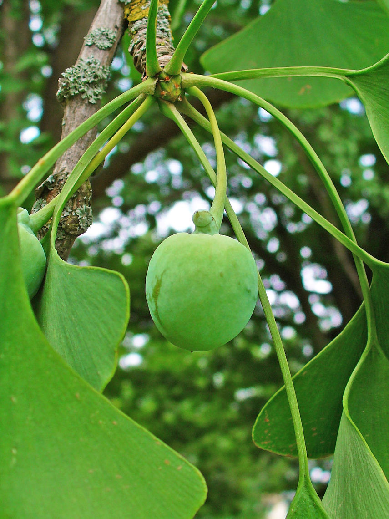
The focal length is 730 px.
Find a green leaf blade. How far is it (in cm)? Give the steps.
Pixel: (317, 399)
Edge pixels: (276, 452), (364, 312)
Apparent size = sqrt((364 - 276)**2 + (452 - 312)**2) = 165 px
True size ~ 3.9 cm
Depth = focal length * true size / apparent size = 730 * 3.9 / 165 = 17.3 cm
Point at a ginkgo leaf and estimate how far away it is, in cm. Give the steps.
Pixel: (83, 316)
Edge pixels: (54, 250), (103, 388)
Apparent size = sqrt((103 - 54)**2 + (388 - 250)**2) = 146 px
True size ~ 2.7 cm
Depth = focal length * true size / apparent size = 730 * 2.7 / 146 = 13.5 cm
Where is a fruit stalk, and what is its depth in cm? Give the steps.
Pixel: (219, 159)
Edge pixels: (199, 89), (219, 228)
Apparent size = sqrt((219 - 199)**2 + (228 - 89)**2) = 140 px
True size ~ 2.9 cm
Depth = focal length * true size / apparent size = 730 * 2.9 / 140 = 15.1 cm
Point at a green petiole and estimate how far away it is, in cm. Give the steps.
Pixel: (260, 292)
Edge pixels: (173, 106), (319, 504)
Apparent size = sqrt((319 - 173)**2 + (504 - 106)**2) = 424 px
True size ~ 9.2 cm
Depth = focal length * true size / apparent size = 730 * 9.2 / 424 = 15.8 cm
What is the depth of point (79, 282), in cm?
13.4
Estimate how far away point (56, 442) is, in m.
0.123
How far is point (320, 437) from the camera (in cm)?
17.3
